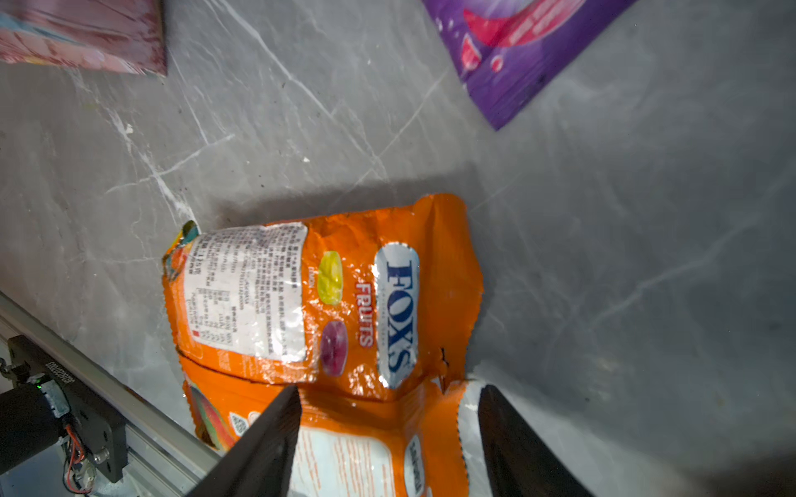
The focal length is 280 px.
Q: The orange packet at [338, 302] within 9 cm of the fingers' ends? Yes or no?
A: Yes
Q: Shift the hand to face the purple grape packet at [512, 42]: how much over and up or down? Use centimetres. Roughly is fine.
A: Right 4 cm, up 10 cm
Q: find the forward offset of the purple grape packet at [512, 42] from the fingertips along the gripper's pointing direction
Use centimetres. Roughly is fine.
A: Roughly 3 cm
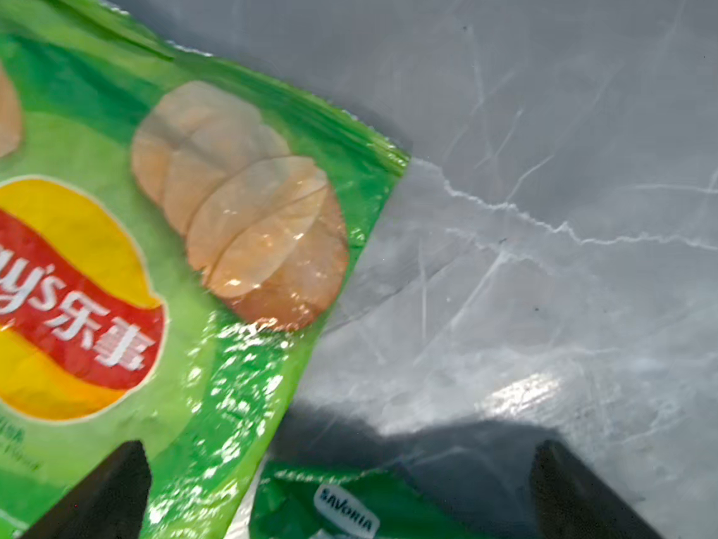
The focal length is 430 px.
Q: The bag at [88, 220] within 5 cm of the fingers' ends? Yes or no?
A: No
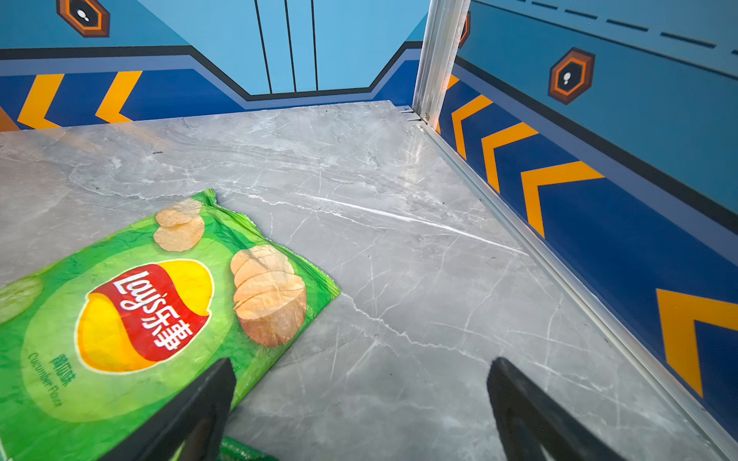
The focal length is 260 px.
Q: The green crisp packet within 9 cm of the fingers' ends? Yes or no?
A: No
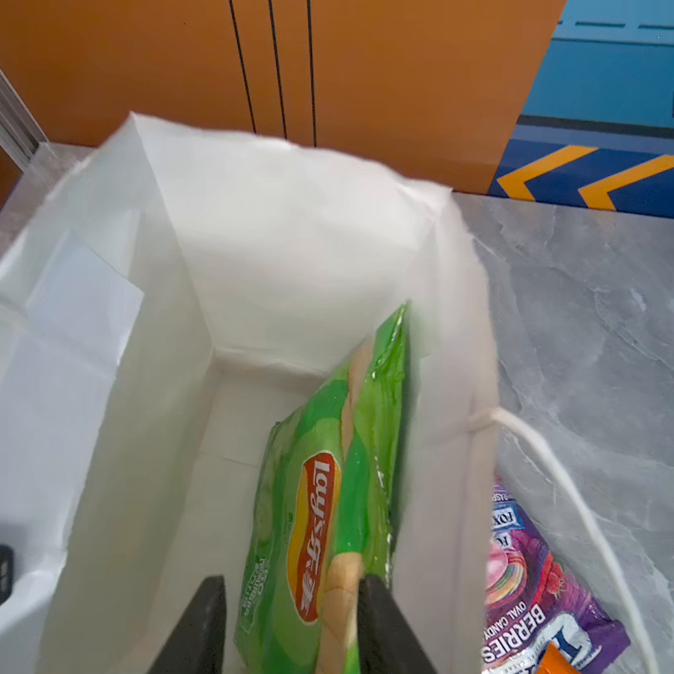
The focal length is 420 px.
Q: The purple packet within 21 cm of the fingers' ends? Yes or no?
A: No
